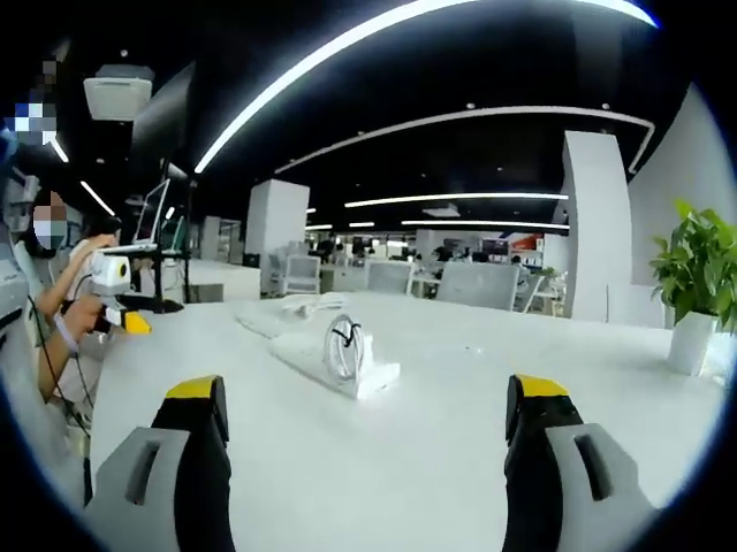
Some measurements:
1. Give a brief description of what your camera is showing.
A white table with a white power strip and its coiled cable sits between two gripper fingers with yellow tips, in an open office with a dark ceiling and bright linear lights.
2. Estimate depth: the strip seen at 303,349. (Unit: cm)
Close to 34.3 cm.
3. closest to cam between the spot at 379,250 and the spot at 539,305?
The spot at 539,305, by the look of it.
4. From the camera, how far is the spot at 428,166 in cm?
I'd say 357.4 cm.
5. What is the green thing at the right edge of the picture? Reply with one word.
Plant
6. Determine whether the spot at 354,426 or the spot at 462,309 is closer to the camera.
The spot at 354,426, it seems.
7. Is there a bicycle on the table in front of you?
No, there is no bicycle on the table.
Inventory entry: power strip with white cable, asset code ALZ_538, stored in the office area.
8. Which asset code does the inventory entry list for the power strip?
The asset code listed is ALZ_538.
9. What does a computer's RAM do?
RAM temporarily holds the data and programs a computer is using so the processor can reach them quickly.
